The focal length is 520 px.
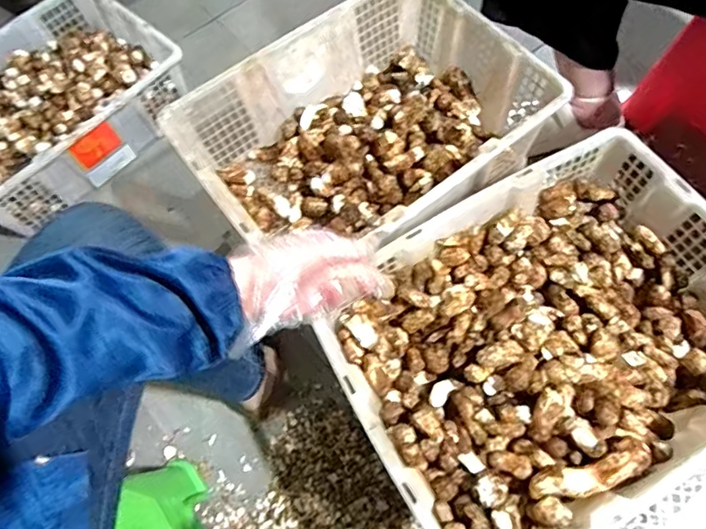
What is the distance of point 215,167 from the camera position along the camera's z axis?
85.7 cm

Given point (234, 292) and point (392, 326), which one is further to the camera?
point (392, 326)

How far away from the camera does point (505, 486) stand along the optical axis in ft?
1.79

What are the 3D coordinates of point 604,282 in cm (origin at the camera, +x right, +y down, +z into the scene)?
(33.0, 2.4, 67.6)

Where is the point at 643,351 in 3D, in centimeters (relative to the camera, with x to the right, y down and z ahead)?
(36.7, 11.0, 65.3)

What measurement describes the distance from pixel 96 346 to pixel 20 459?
151 millimetres

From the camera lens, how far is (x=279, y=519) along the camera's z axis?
2.632 feet

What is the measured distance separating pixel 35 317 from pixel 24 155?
2.617 feet

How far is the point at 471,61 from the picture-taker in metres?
0.81

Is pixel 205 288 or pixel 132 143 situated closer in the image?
pixel 205 288

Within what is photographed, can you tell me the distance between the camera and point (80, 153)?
3.236ft

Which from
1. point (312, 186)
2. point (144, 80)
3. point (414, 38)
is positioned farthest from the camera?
point (144, 80)

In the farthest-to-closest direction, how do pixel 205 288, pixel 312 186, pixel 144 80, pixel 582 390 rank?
pixel 144 80 → pixel 312 186 → pixel 582 390 → pixel 205 288

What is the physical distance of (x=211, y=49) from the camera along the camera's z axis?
50.68 inches

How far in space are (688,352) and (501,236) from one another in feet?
0.91

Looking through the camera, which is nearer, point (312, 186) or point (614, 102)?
point (312, 186)

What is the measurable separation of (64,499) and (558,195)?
2.091 ft

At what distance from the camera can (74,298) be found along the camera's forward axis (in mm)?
363

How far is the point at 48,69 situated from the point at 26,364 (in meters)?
0.93

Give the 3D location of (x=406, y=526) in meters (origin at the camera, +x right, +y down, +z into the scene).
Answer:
(0.080, 0.387, 0.786)

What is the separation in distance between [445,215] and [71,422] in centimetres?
43.9

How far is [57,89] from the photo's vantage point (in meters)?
1.02

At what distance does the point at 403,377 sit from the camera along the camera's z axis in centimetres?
62.8
